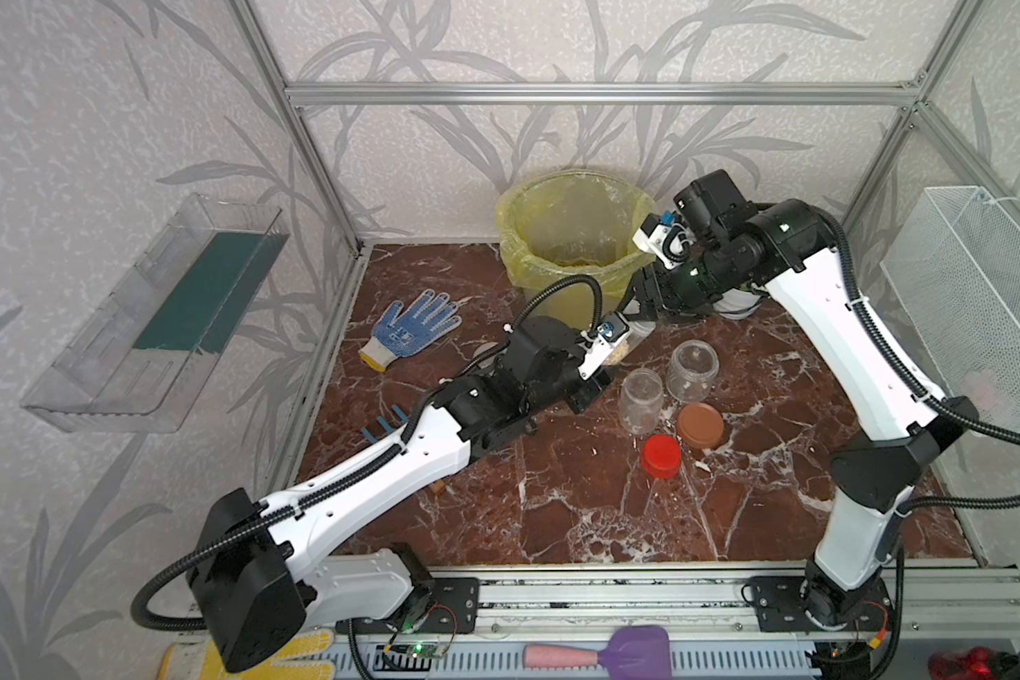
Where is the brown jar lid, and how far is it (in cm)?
(699, 426), 92.1 cm
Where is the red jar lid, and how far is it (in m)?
(661, 455), 0.886 m
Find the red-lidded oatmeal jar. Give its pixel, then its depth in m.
(640, 399), 0.842 m
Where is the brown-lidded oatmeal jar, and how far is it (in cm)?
(690, 374), 89.1 cm
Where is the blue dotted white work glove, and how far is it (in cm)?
(398, 335), 105.9 cm
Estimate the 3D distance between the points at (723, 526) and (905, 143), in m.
0.823
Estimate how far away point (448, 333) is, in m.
1.066
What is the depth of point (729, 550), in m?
0.803
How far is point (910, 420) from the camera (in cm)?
44.8
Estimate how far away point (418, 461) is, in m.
0.486
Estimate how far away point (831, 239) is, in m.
0.498
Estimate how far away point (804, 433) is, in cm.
93.2
